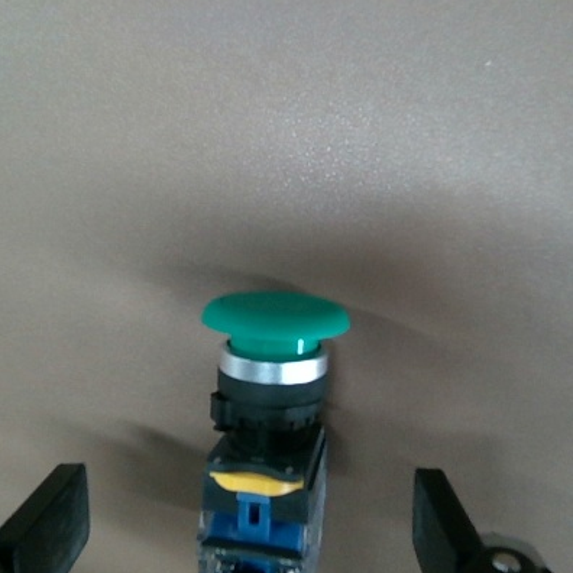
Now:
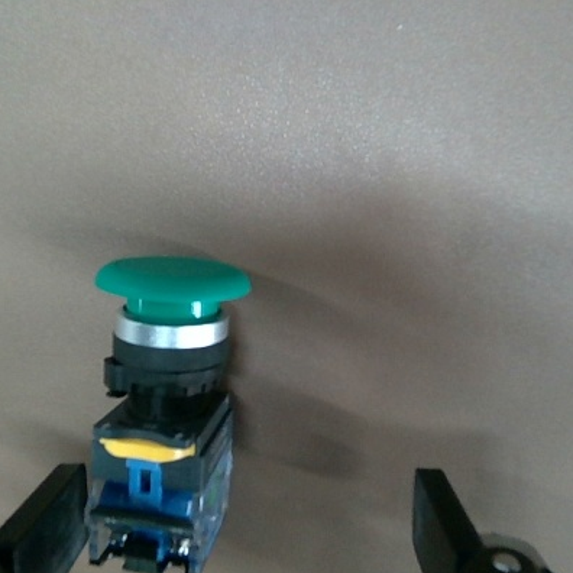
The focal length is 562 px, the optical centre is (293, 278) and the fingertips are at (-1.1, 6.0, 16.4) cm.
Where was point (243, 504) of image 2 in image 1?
[335, 530]
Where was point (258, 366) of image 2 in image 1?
[348, 396]
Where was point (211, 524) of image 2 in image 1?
[313, 553]
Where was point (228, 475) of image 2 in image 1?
[323, 503]
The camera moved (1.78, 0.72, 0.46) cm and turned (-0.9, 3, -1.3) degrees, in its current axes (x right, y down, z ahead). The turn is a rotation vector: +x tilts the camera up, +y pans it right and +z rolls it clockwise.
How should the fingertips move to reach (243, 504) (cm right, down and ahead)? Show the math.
In image 1: (335, 530)
Lens distortion: small
Without the rotation = (335, 530) rotated by (0.9, -3, 1.3) degrees = (300, 519)
Parallax in x = 300 - 243 = 57 px
Pixels from centre = 300 - 293 = 7 px
Depth = (focal length * move right - pixels from centre * move ahead) / parallax = (562 * 1.78 - 7 * 0.46) / 57 = (1000.36 - 3.22) / 57 = 997.14 / 57 = 17.5 cm
Right of the camera = (x - centre x) * depth / focal length = (243 - 293) * 17.5 / 562 = -1.6 cm
Down from the camera = (y - centre y) * depth / focal length = (504 - 278) * 17.5 / 562 = 7.0 cm
Offset = (right, down, depth) - fingertips = (-1.6, 7.0, 17.5) - (-1.1, 6.0, 16.4) = (-0.5, 1.0, 1.1) cm
Would closing now pinch that exact spot? maybe
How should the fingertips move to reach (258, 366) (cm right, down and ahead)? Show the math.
In image 1: (348, 396)
Lens distortion: small
Without the rotation = (348, 396) rotated by (0.9, -3, 1.3) degrees = (316, 387)
Parallax in x = 316 - 258 = 58 px
Pixels from centre = 316 - 293 = 23 px
Depth = (focal length * move right - pixels from centre * move ahead) / parallax = (562 * 1.78 - 23 * 0.46) / 58 = (1000.36 - 10.58) / 58 = 989.78 / 58 = 17.1 cm
Right of the camera = (x - centre x) * depth / focal length = (258 - 293) * 17.1 / 562 = -1.1 cm
Down from the camera = (y - centre y) * depth / focal length = (366 - 278) * 17.1 / 562 = 2.7 cm
Offset = (right, down, depth) - fingertips = (-1.1, 2.7, 17.1) - (-1.1, 6.0, 16.4) = (0.0, -3.3, 0.7) cm
Would closing now pinch that exact spot? no
